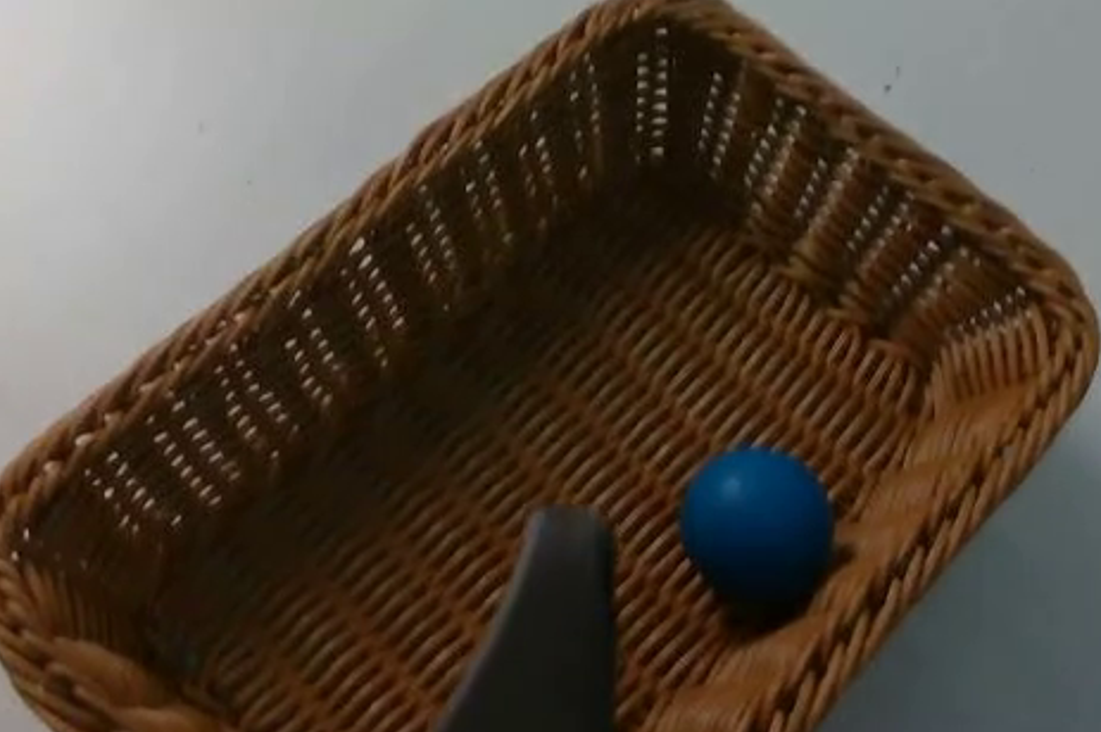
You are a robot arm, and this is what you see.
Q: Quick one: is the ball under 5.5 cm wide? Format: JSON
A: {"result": true}
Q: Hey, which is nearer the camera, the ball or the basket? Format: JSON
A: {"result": "ball"}
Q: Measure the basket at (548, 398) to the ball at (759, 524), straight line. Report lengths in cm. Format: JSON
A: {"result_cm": 9.2}
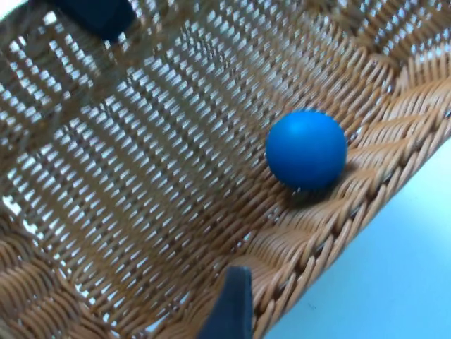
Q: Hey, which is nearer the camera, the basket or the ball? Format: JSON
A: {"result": "ball"}
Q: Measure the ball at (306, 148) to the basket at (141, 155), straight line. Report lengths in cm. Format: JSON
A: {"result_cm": 10.3}
